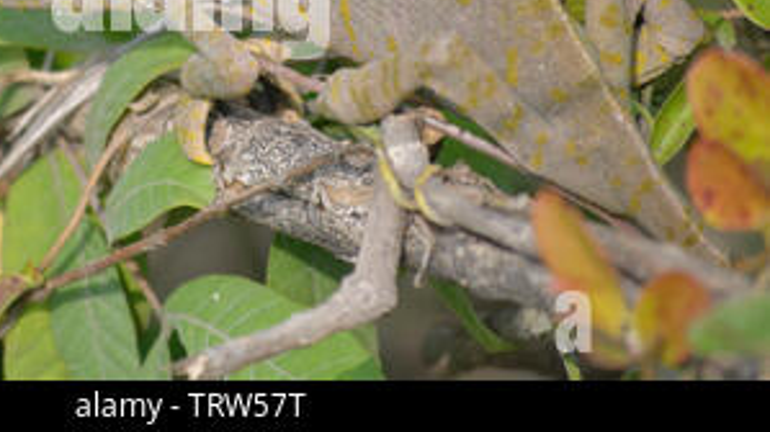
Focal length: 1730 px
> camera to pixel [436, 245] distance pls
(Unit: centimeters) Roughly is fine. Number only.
30
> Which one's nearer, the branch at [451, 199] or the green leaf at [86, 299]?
branch
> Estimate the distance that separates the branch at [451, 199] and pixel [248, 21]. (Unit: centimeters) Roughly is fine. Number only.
10
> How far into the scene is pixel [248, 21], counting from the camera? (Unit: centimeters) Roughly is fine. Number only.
38
